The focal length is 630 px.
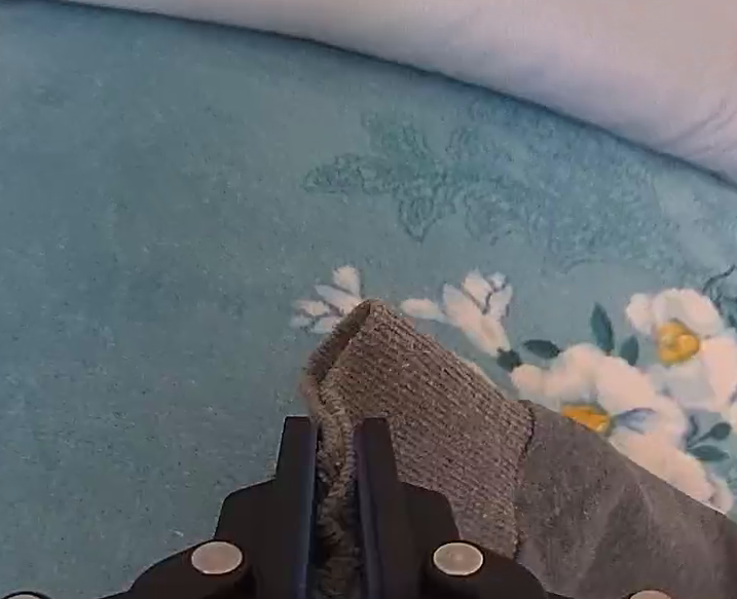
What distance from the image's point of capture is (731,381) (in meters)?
0.266

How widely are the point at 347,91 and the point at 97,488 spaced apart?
8.37 inches

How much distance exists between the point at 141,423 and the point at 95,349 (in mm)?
29

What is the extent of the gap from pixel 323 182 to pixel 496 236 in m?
0.079

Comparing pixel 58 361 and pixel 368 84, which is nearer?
pixel 58 361

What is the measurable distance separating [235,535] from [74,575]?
3.76 inches

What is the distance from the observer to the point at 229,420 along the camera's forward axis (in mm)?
190

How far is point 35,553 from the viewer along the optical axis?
148mm

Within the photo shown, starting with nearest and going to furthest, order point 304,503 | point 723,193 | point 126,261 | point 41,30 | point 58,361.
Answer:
point 304,503, point 58,361, point 126,261, point 41,30, point 723,193

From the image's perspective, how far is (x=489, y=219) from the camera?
275 millimetres

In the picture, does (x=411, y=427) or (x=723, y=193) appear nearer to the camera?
(x=411, y=427)

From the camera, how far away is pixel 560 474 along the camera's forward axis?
160mm

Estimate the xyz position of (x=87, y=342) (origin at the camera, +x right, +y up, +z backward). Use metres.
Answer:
(-0.089, -0.015, -0.188)

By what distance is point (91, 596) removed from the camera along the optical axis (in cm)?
14.7

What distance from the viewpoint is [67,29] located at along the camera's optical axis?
0.261m

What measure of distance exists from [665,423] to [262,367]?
168 mm

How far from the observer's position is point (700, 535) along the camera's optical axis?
183 mm

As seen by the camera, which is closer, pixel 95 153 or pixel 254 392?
pixel 254 392

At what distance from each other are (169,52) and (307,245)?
0.124 m

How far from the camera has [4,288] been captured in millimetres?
187

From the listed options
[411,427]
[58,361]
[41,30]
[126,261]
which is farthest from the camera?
[41,30]

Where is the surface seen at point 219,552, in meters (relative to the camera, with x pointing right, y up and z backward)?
(-0.019, -0.034, -0.078)

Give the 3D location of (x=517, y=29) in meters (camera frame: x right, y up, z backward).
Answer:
(0.079, 0.138, -0.299)
